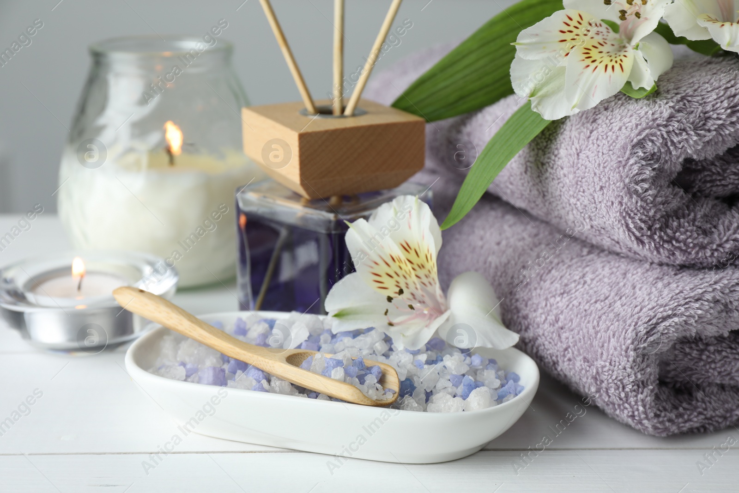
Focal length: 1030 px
Would you mind estimating how wide the purple glass bottle is, in cm?

5.6 centimeters

Estimate which is larger: the tealight candle at (77, 284) or the bamboo spoon.

The bamboo spoon

How distant is the wooden square diffuser cap at (335, 147) from the purple glass bottle at (299, 244), in cm?

4.1 centimeters

Please estimate the real-world length of the wooden square diffuser cap, taking its longest visible dimension. In cm, please.

6.7 centimeters

Who is nearer to the camera, the tealight candle at (77, 284) or the bamboo spoon?

The bamboo spoon

